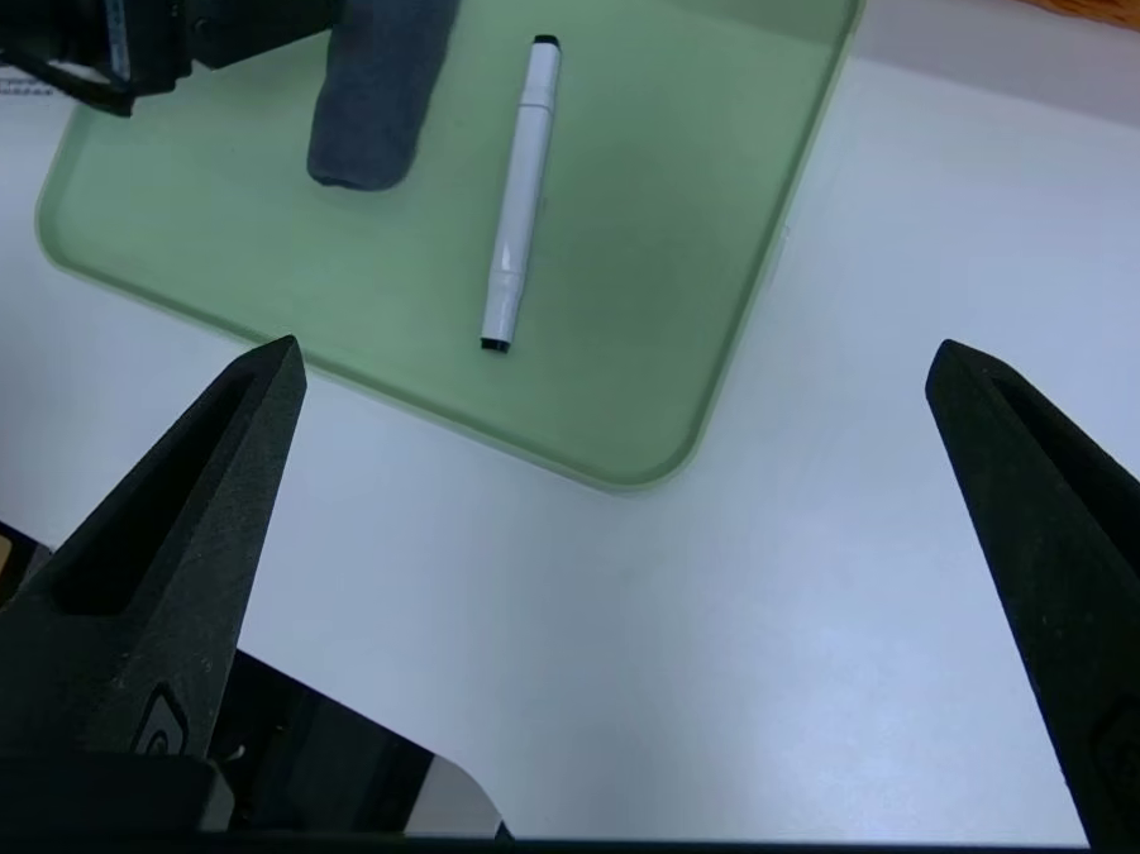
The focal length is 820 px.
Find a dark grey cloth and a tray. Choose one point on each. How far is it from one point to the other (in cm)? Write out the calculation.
Dark grey cloth: at (380, 10), depth ≈ 36.9 cm
Tray: at (706, 27), depth ≈ 38.4 cm
Offset across the image ≈ 15.0 cm
Depth offset = 38.4 - 36.9 = 1.5 cm
Straight-line distance = √(offset across the image² + depth offset²) = √(15.0² + 1.5²) = 15.1 cm
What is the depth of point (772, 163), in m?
0.370
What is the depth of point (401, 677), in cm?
38.5
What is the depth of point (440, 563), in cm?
38.7
